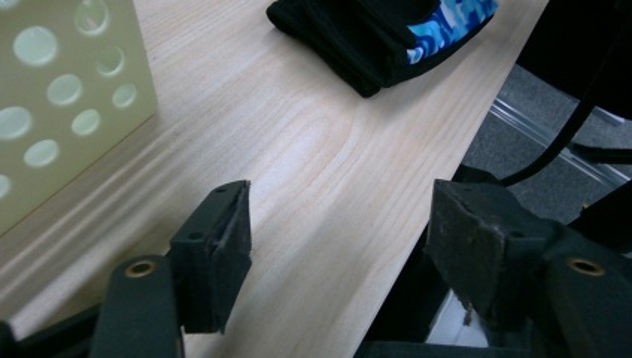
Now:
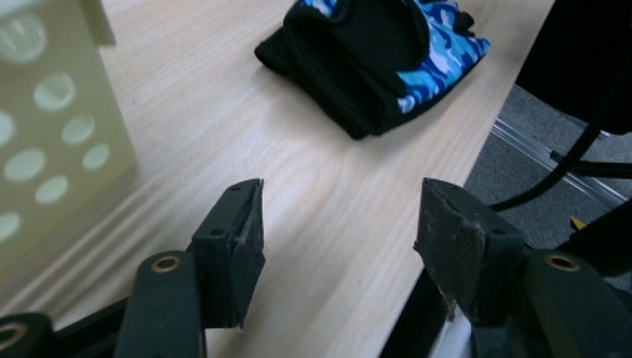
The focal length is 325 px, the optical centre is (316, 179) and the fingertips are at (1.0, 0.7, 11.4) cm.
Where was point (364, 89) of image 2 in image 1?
[374, 44]
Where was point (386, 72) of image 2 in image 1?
[396, 23]
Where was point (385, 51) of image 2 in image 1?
[394, 4]
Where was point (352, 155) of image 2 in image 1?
[363, 109]
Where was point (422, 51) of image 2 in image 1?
[433, 2]
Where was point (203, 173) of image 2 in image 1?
[221, 122]
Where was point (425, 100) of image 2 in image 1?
[433, 52]
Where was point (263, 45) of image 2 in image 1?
[275, 5]
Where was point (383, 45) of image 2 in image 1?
[391, 3]
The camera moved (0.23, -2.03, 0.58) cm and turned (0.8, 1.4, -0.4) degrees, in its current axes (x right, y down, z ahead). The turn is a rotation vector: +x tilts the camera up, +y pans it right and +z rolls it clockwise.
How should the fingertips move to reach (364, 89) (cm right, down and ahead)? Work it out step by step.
Same point in image 1: (374, 44)
Lens distortion: small
Corrected for the turn = (374, 44) rotated by (-0.8, -1.4, 0.4) degrees = (366, 50)
Shift in y = 50 - 89 = -39 px
Pixels from centre = 50 - 179 = -129 px
Depth = (focal length * move down - pixels from centre * move ahead) / shift = (325 * (-2.03) - (-129) * 0.58) / (-39) = (-659.75 - (-74.82)) / (-39) = -584.93 / (-39) = 15.0 cm
Right of the camera = (x - centre x) * depth / focal length = (364 - 316) * 15.0 / 325 = 2.2 cm
Down from the camera = (y - centre y) * depth / focal length = (89 - 179) * 15.0 / 325 = -4.2 cm
Offset = (right, down, depth) - fingertips = (2.2, -4.2, 15.0) - (1.0, 0.7, 11.4) = (1.2, -4.9, 3.6) cm
Between the fingers? no
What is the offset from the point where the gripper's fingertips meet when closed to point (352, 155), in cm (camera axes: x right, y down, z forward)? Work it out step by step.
Same point in image 1: (363, 109)
Lens distortion: small
Corrected for the turn = (363, 109) rotated by (-0.8, -1.4, 0.4) degrees = (355, 114)
Shift in y = 114 - 155 = -41 px
Pixels from centre = 114 - 179 = -65 px
Depth = (focal length * move down - pixels from centre * move ahead) / shift = (325 * (-2.03) - (-65) * 0.58) / (-41) = (-659.75 - (-37.7)) / (-41) = -622.05 / (-41) = 15.2 cm
Right of the camera = (x - centre x) * depth / focal length = (352 - 316) * 15.2 / 325 = 1.7 cm
Down from the camera = (y - centre y) * depth / focal length = (155 - 179) * 15.2 / 325 = -1.1 cm
Offset = (right, down, depth) - fingertips = (1.7, -1.1, 15.2) - (1.0, 0.7, 11.4) = (0.7, -1.8, 3.8) cm
Between the fingers? no
